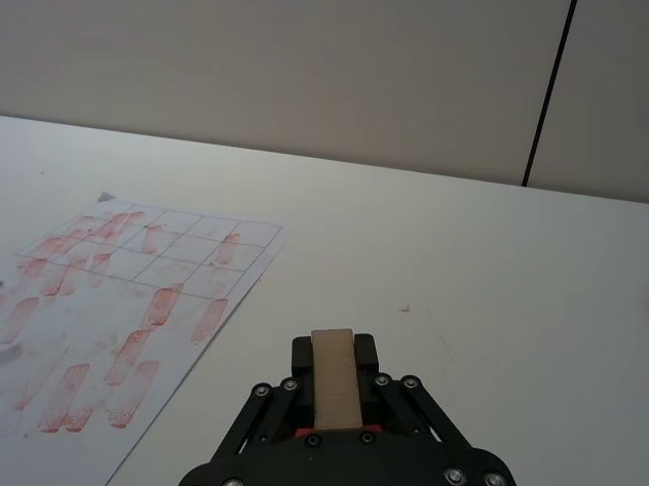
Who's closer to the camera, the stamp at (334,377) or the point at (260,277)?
stamp at (334,377)
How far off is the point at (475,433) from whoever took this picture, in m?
0.195
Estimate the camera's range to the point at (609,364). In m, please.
0.226
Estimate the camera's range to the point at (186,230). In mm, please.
344
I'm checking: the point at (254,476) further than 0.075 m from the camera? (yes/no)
Yes
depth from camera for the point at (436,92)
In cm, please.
37.6
